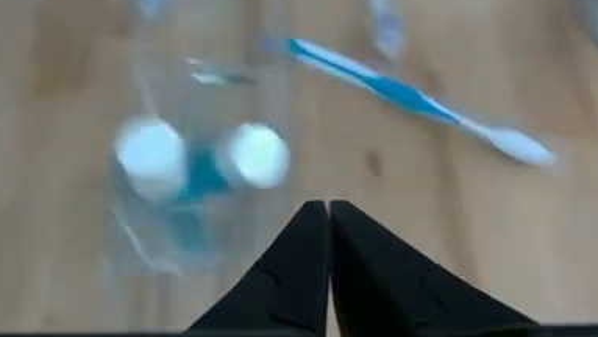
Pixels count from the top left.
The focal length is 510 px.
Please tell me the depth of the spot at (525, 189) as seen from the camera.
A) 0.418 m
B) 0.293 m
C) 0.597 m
B
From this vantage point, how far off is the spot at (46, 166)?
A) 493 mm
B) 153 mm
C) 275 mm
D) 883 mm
C
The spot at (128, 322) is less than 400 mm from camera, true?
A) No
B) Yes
B
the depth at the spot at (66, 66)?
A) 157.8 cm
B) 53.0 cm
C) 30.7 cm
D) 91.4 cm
C
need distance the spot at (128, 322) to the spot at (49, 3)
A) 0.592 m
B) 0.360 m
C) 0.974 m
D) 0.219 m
D
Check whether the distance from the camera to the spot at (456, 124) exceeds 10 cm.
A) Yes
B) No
A
